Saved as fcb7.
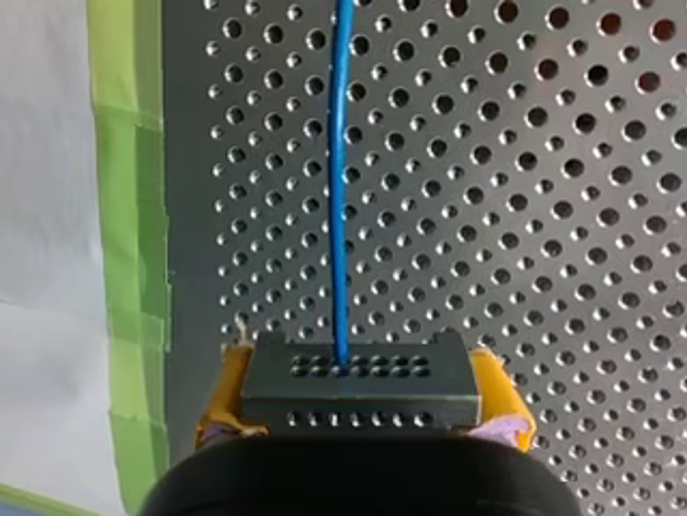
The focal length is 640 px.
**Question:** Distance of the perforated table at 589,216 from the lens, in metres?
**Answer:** 0.295 m.

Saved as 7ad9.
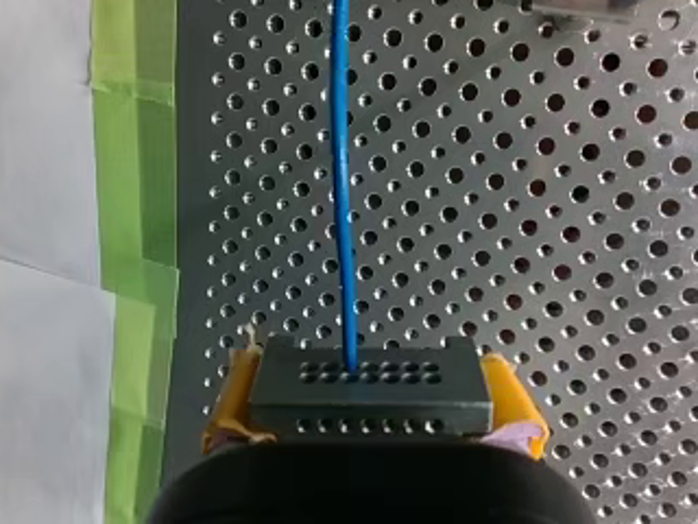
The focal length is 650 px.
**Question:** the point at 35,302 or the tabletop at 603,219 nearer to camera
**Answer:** The tabletop at 603,219.

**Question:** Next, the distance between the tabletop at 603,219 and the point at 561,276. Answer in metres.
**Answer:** 0.035 m.

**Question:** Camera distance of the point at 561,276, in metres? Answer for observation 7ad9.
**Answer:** 0.331 m.

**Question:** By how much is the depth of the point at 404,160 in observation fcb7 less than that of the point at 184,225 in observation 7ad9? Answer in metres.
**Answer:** 0.073 m.

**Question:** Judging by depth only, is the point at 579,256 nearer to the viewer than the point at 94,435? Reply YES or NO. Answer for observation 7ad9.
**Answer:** YES.

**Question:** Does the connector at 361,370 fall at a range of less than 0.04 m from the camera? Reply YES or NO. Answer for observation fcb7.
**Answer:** NO.

